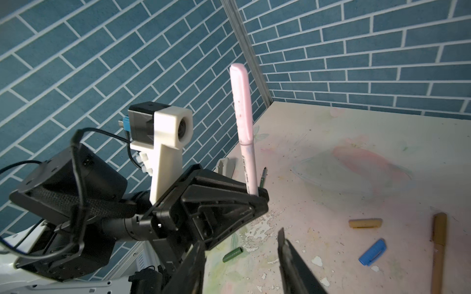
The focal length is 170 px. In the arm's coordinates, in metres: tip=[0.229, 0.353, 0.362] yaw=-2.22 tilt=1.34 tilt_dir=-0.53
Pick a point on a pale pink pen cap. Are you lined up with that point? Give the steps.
Pale pink pen cap: pixel (239, 76)
Going straight down, the gripper lands: below the picture
Offset right in the picture ~ 0.028 m
Offset up in the picture ~ 0.088 m
Picture right, in the arm's axes = (cos(yaw), sin(yaw)) = (cos(-2.22), sin(-2.22)) = (-0.605, -0.797)
Picture up, in the arm's axes = (-sin(yaw), cos(yaw)) = (0.797, -0.605)
Move = offset right * picture right + offset up * picture up = 0.028 * (-0.605, -0.797) + 0.088 * (0.797, -0.605) = (0.053, -0.076) m
Target = tip + move = (0.229, 0.353) + (0.053, -0.076) = (0.282, 0.277) m
Distance to move = sqrt(0.053**2 + (-0.076)**2) = 0.093 m
Lined up (within 0.02 m)? 0.093 >= 0.02, so no
